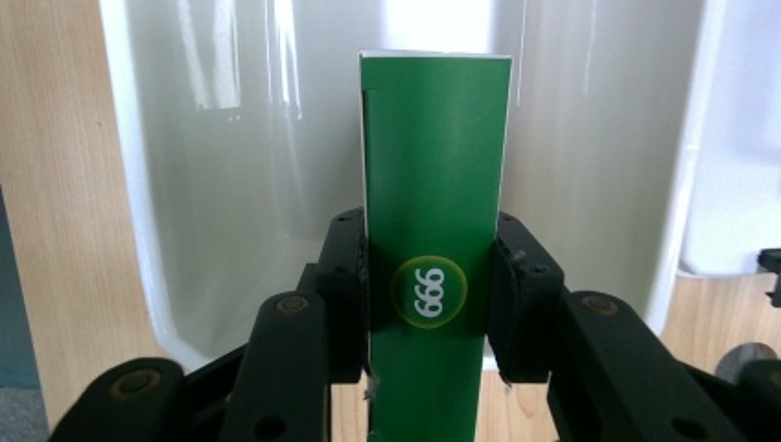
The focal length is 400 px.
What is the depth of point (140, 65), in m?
0.119
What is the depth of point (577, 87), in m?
0.185
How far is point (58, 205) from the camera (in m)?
0.248
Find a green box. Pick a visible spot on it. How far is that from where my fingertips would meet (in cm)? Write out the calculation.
Where the fingertips would meet: pixel (421, 244), depth ≈ 11.2 cm
Green box: pixel (435, 94), depth ≈ 7.8 cm
Ahead = object depth - fingertip depth = 7.8 - 11.2 = -3.4 cm
Right of the fingertips ≈ 0.0 cm
Down from the fingertips ≈ -3.1 cm
Straight-line distance = sqrt(ahead^2 + right^2 + down^2) = sqrt((-3.4)^2 + 0.0^2 + (-3.1)^2) = 4.6 cm
